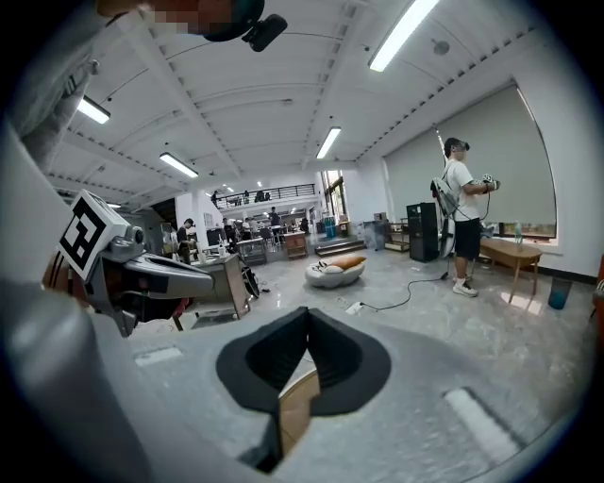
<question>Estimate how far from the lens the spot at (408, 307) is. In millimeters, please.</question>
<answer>Estimated at 1168 mm.</answer>
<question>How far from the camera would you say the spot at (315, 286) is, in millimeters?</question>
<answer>I'd estimate 2062 mm.</answer>
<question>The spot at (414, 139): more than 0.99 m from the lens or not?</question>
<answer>Yes.</answer>
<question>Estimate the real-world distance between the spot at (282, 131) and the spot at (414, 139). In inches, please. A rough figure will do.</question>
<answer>It's about 113 in.</answer>
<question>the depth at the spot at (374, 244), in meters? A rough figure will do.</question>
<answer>About 3.64 m from the camera.</answer>
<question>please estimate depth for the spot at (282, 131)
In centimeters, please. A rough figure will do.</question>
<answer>That's 242 cm.</answer>
